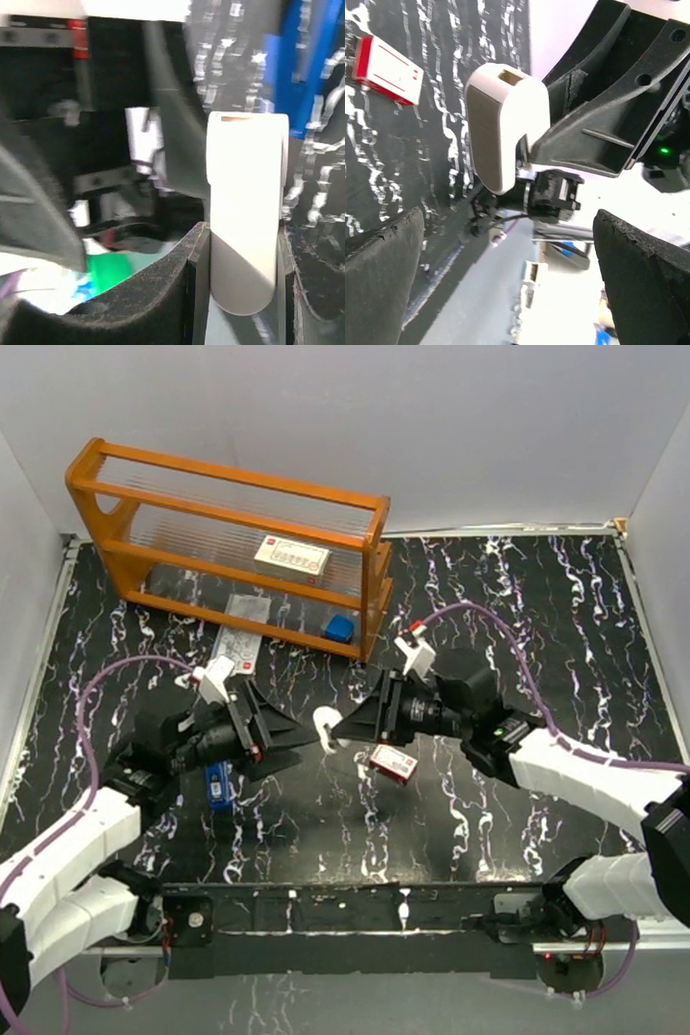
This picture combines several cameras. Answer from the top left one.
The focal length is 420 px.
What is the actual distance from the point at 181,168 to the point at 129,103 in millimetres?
48

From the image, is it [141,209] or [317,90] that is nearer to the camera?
[317,90]

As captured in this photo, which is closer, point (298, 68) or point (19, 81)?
point (19, 81)

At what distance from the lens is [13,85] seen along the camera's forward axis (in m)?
0.228

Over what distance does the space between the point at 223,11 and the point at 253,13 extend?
0.262 feet

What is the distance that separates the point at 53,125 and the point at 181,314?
6.73 inches

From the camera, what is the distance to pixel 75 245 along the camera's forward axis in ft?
0.530

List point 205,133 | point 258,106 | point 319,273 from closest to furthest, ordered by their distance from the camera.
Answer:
1. point 319,273
2. point 205,133
3. point 258,106

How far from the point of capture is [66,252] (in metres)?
0.168

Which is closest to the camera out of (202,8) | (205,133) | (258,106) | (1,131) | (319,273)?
(319,273)

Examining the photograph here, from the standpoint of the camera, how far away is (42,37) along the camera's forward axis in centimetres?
22.6

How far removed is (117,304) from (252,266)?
0.067 metres

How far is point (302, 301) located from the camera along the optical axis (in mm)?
71

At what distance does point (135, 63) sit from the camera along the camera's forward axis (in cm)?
25.0

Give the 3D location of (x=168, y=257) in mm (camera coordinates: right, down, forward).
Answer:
(-1, 21, 107)

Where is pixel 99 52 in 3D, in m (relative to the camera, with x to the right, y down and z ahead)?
(-0.037, -0.064, 0.238)

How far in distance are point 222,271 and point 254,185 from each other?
3.0 centimetres

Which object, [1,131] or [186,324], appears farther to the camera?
[1,131]

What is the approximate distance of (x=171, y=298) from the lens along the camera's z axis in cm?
8.1

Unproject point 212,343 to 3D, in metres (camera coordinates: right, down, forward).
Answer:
(0.051, 0.216, 0.523)

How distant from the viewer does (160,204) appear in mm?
476

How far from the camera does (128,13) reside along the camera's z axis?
2.127 ft

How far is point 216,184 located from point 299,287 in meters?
0.060
